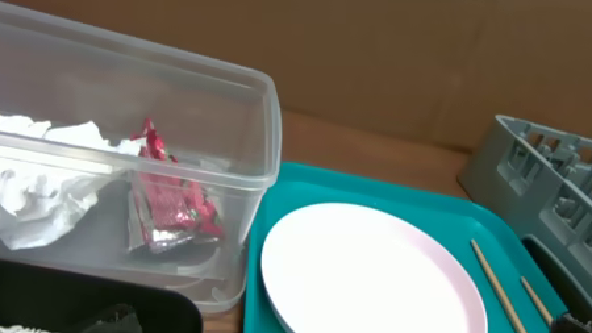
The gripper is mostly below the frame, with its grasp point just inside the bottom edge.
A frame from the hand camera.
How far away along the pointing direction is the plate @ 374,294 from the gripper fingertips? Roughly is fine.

The forward distance from the fingertips along the gripper's pointing direction to the plate @ 374,294 is 8 inches.

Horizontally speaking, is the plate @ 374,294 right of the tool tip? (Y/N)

Y

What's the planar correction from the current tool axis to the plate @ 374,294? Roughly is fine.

The alignment correction needed for the plate @ 374,294 in the gripper's own frame is 1 inch to the right and 7 inches down.

